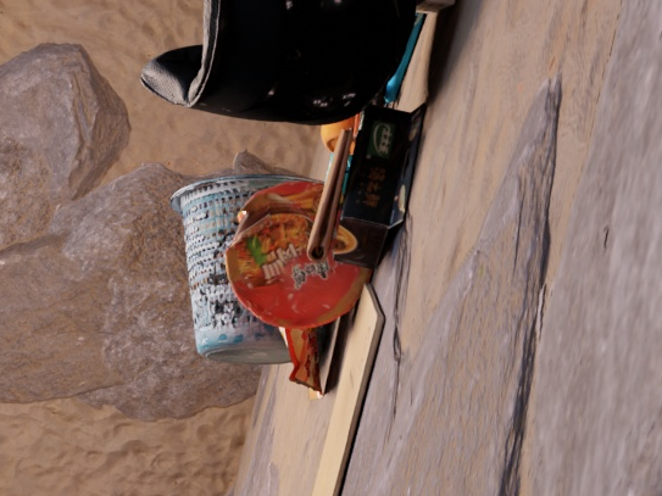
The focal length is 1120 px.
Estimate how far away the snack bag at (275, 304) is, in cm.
119.0
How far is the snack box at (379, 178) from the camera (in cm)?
97.3
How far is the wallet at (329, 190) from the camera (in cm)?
96.9
